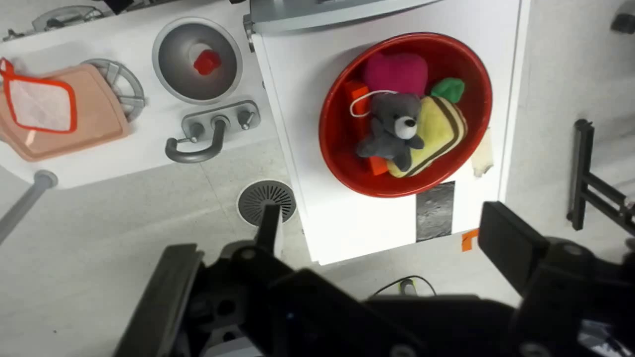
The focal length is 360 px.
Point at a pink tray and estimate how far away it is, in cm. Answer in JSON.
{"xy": [99, 119], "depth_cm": 69.2}
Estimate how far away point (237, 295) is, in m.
0.11
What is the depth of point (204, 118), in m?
0.74
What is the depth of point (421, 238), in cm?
47.0
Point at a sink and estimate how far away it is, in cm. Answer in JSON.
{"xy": [163, 82], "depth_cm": 69.2}
